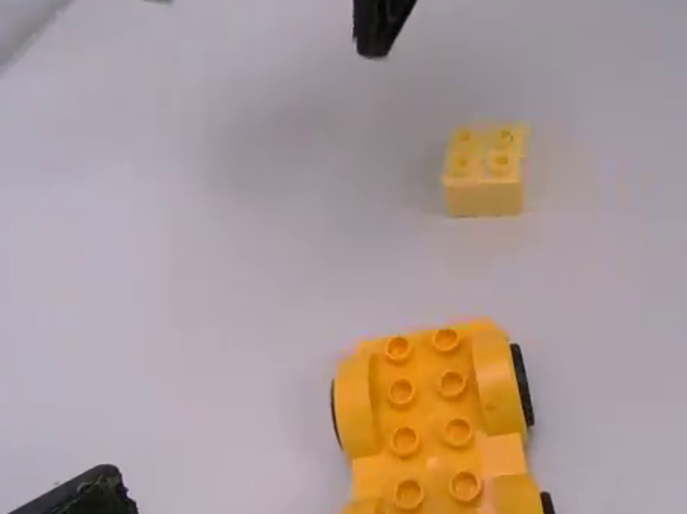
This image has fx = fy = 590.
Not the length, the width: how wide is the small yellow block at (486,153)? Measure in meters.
I'd put it at 0.030 m.
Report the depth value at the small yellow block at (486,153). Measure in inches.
The camera is 9.6 in from the small yellow block at (486,153).
